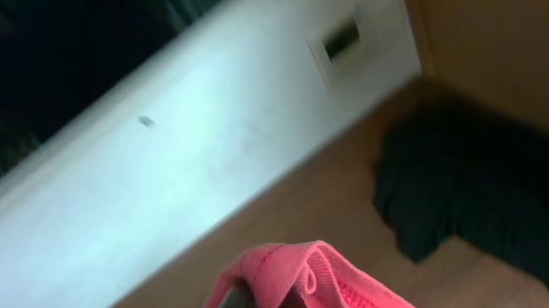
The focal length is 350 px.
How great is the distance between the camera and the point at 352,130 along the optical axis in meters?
0.86

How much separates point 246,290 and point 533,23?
681 millimetres

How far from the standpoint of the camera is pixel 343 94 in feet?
2.67

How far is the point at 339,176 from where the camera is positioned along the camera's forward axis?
79.2cm

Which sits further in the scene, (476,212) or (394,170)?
(394,170)

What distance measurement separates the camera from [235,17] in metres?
0.61

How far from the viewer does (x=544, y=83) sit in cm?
61.4

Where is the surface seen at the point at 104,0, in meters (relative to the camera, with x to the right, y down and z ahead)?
(-0.253, -0.229, 0.516)

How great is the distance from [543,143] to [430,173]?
193 millimetres

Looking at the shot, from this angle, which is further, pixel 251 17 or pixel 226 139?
pixel 226 139

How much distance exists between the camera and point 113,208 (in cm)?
70.5

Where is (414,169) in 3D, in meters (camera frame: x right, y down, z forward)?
(0.278, 0.031, 0.709)

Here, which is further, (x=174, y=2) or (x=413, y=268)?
(x=413, y=268)

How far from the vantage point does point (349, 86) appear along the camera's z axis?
31.81 inches

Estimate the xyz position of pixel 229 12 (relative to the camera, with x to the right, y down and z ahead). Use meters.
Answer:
(-0.078, -0.241, 0.599)

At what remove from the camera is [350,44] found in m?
0.74

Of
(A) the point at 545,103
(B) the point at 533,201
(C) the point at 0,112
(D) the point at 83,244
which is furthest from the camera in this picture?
(D) the point at 83,244

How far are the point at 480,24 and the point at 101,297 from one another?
1.00 metres

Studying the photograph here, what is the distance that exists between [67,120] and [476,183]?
2.388 ft

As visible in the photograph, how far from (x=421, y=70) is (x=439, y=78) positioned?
0.157 ft

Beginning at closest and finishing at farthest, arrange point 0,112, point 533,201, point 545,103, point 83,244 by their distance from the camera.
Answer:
point 0,112 < point 533,201 < point 545,103 < point 83,244

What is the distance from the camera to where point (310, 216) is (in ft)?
2.48

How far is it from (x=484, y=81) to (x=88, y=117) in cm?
76.8
